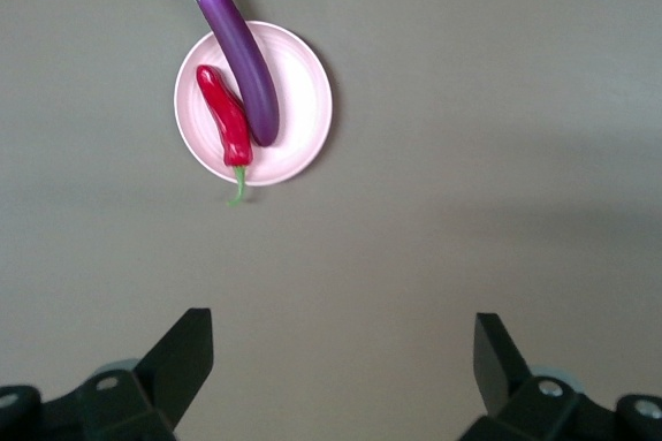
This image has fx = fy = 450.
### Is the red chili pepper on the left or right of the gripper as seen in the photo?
left

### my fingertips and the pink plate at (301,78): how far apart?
42.9 centimeters

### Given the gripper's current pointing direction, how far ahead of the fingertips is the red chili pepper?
37.9 centimeters

